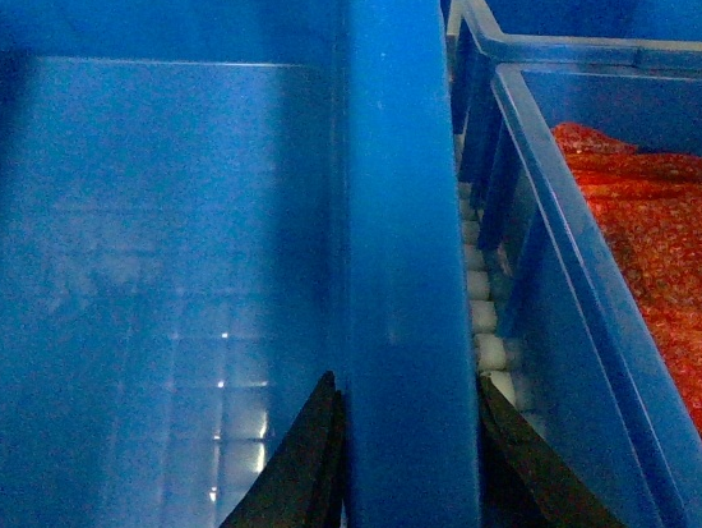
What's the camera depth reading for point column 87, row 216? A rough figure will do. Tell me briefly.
Somewhere near 0.25 meters.

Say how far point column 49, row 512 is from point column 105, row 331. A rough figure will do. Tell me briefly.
Straight line: 0.07 meters.

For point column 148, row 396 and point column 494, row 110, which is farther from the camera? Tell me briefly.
Point column 494, row 110 is more distant.

